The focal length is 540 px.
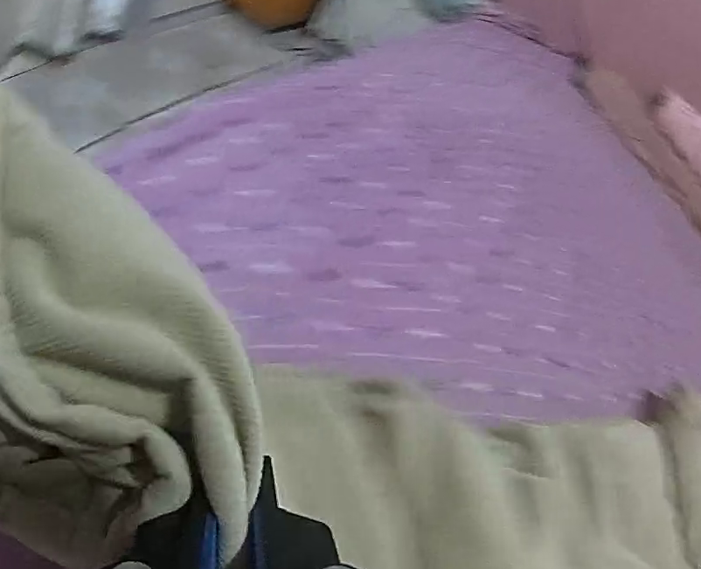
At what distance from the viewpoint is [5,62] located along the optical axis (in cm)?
83.5

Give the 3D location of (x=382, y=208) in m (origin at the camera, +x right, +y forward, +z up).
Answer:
(0.026, 0.423, 0.059)

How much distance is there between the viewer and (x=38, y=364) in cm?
8.9

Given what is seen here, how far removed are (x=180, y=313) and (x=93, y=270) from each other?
1.9 cm

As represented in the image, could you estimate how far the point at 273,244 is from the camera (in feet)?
1.087

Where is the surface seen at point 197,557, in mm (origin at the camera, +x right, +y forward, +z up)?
(-23, 76, -43)

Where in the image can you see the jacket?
(541, 528)

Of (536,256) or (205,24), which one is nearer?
(536,256)

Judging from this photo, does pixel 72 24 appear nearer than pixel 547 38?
Yes

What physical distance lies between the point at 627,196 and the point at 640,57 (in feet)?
2.634

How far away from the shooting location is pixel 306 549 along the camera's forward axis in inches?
3.31

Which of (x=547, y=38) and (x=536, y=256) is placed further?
(x=547, y=38)

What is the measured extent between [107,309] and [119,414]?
0.020m

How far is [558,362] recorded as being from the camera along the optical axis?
0.449 m

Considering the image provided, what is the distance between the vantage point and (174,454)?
92 mm

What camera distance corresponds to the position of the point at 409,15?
1.401m

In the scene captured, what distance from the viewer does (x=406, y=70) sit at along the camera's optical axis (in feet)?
2.148
